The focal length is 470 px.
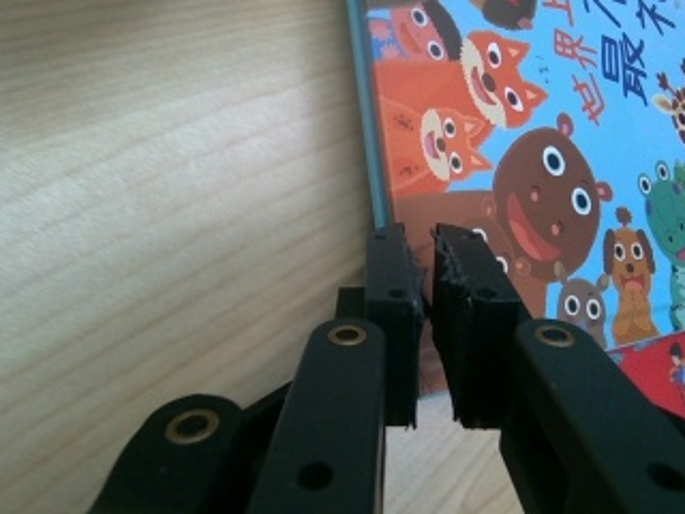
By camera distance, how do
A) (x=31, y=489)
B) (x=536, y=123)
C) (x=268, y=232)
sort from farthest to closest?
(x=536, y=123), (x=268, y=232), (x=31, y=489)

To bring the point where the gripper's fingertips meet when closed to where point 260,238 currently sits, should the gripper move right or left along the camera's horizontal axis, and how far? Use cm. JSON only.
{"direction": "left", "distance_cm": 3.8}

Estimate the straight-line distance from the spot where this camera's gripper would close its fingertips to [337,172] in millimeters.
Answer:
36

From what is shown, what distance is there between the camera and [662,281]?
0.542ft

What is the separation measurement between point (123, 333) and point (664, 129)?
205 mm

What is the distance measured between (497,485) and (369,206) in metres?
0.092

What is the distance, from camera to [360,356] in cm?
6.8

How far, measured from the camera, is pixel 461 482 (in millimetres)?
131

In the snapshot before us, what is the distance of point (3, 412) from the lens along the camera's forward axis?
9.1 cm

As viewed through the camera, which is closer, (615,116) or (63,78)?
(63,78)

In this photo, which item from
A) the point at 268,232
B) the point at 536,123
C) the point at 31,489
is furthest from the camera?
the point at 536,123

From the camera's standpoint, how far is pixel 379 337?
0.234 ft

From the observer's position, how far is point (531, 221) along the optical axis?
139 millimetres

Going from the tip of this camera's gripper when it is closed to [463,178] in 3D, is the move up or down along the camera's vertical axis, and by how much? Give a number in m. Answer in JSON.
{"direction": "up", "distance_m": 0.024}

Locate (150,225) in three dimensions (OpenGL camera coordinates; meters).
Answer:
(-0.043, 0.007, -0.107)

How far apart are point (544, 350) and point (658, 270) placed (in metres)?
0.133

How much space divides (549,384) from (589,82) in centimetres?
14.7

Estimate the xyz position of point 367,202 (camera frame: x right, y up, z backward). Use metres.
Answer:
(0.007, 0.014, -0.123)

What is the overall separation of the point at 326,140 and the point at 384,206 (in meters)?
0.027

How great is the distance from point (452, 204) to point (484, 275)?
0.145 ft

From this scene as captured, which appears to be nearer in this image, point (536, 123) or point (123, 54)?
point (123, 54)

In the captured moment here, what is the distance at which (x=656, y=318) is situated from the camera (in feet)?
0.529

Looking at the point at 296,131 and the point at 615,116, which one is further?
the point at 615,116

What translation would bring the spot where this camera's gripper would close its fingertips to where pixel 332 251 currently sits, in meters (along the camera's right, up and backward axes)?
(-0.020, 0.003, -0.015)

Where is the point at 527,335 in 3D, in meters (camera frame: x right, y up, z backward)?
(0.029, -0.012, -0.071)

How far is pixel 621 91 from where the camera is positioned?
0.563 feet

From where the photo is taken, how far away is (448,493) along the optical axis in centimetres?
12.8
